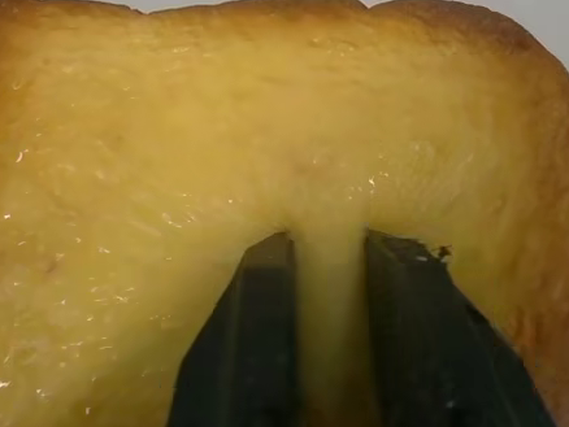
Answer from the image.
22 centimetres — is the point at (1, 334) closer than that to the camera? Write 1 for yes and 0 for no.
1

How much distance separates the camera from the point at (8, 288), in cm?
roughly 9.2 centimetres

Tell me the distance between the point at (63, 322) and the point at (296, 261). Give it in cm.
roughly 4.3 centimetres

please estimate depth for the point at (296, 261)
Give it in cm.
roughly 9.6 centimetres

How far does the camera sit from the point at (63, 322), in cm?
roughly 9.1 centimetres

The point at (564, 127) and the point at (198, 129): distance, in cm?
roughly 7.7 centimetres

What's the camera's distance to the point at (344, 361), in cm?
roughly 9.1 centimetres

